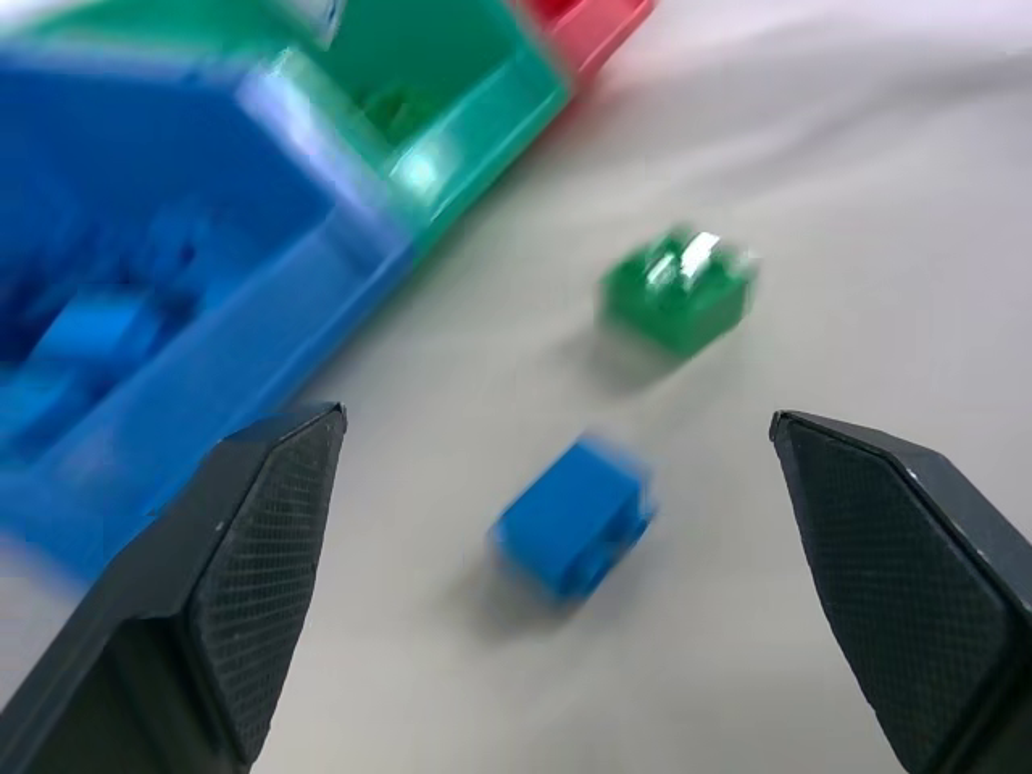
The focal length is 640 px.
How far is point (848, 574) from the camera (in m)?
0.081
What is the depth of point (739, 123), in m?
0.281
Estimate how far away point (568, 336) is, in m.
0.203
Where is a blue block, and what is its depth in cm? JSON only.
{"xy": [574, 518], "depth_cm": 13.8}
